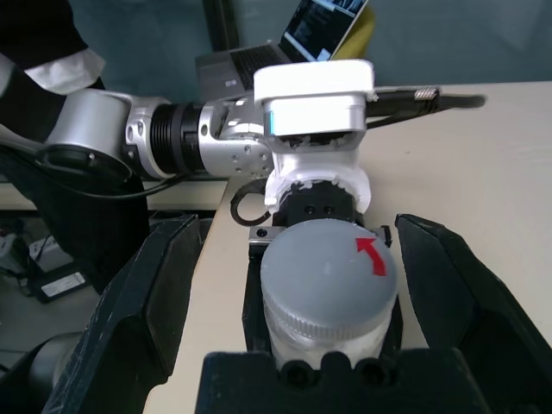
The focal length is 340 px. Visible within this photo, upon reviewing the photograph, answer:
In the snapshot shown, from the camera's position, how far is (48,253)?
3.249 feet

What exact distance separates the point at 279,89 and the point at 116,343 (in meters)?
0.138

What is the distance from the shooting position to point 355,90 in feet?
0.552

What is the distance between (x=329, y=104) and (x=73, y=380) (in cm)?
15.2

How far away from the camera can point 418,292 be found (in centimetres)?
10.3

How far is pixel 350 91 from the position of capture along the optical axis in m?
0.169

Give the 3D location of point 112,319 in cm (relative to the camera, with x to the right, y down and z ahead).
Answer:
(-3.6, 2.6, 7.8)

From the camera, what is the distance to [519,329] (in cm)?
6.7

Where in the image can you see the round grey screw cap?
(329, 274)

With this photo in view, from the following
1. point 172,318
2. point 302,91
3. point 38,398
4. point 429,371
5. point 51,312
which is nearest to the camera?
point 429,371

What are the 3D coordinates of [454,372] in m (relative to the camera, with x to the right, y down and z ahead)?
(0.031, 0.028, 0.057)

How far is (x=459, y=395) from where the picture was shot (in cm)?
5.3

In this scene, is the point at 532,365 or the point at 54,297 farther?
the point at 54,297

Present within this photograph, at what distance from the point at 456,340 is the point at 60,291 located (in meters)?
1.165

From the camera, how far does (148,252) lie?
0.322 ft

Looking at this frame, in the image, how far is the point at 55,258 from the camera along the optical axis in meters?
1.004

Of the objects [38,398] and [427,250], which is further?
[38,398]

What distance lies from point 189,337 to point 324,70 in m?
0.227
